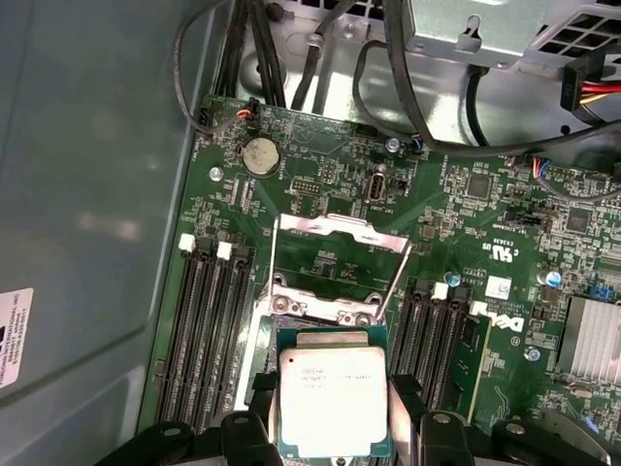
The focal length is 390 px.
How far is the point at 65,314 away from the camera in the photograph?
0.14 meters

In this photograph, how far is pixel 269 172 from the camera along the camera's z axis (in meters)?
0.21

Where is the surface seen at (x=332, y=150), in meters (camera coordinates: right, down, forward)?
(0.012, -0.049, 0.216)

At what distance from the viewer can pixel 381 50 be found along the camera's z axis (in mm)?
228

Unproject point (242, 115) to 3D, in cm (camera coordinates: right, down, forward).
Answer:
(-3.5, -6.3, 19.6)

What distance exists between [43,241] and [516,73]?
0.827 ft

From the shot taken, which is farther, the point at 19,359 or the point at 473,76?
the point at 473,76

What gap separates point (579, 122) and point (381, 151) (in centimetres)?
12.2

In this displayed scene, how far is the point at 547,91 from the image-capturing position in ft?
0.74

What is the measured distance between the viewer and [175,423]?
0.11m

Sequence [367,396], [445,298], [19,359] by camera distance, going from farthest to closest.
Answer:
[445,298]
[367,396]
[19,359]

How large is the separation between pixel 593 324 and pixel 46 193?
25.5cm

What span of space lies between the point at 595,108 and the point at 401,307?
0.16m

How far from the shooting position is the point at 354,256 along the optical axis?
216mm

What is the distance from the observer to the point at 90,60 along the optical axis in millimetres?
122

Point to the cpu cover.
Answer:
(330, 227)

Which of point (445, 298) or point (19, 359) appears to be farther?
point (445, 298)

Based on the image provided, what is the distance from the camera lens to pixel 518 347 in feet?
0.70
